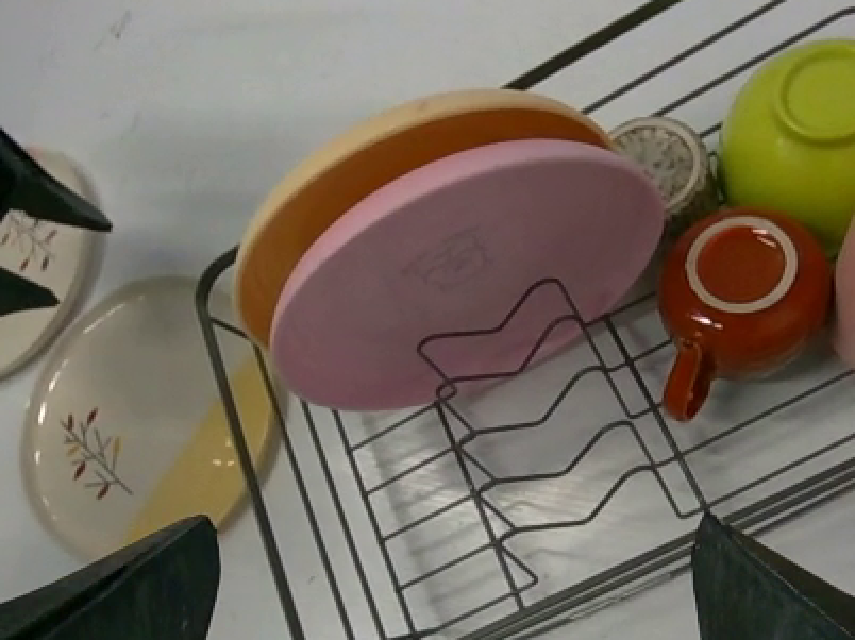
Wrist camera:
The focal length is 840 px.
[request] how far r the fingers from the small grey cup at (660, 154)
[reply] 0.349 m.
